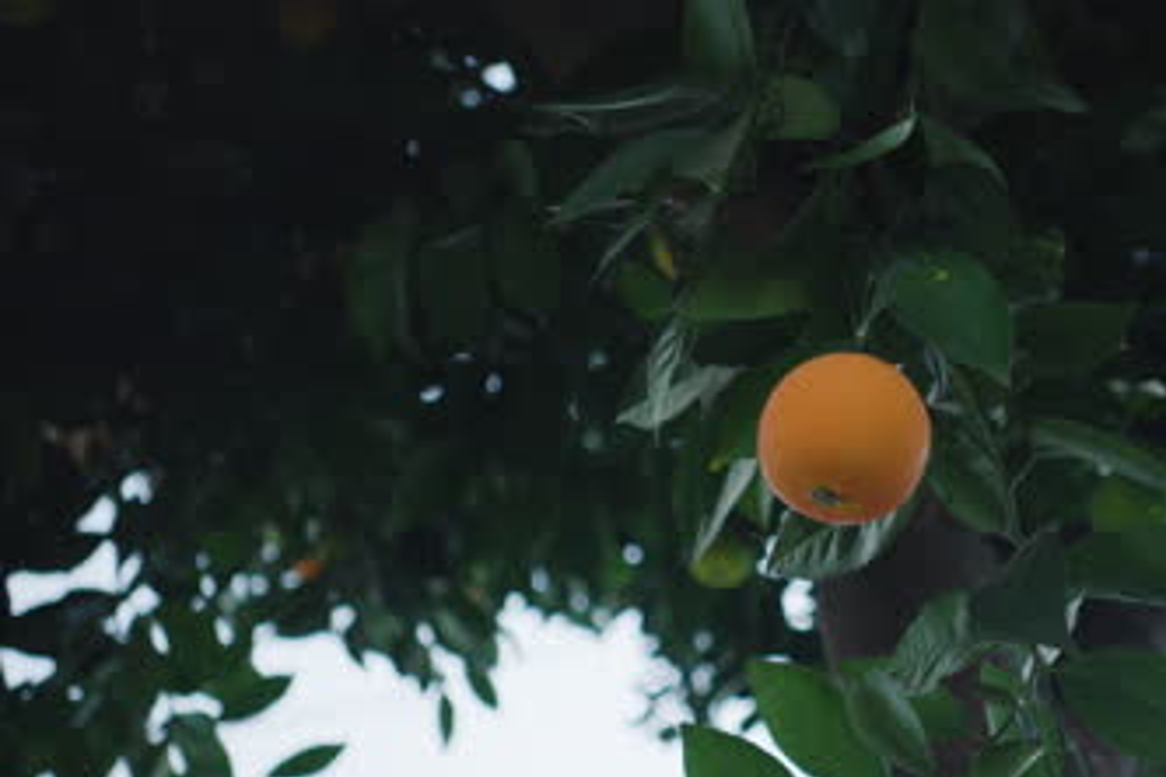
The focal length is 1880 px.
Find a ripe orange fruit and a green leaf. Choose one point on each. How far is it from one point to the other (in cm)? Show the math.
Ripe orange fruit: pixel (845, 439), depth ~ 74.0 cm
Green leaf: pixel (1164, 565), depth ~ 71.7 cm
Difference in the image plane ~ 13.1 cm
Depth difference = 74.0 - 71.7 = 2.3 cm
Total distance = sqrt(difference in the image plane**2 + depth difference**2) = sqrt(13.1**2 + 2.3**2) = 13.3 cm
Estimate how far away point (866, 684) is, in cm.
74.5
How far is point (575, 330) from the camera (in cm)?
148.2
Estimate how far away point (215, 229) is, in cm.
155.2
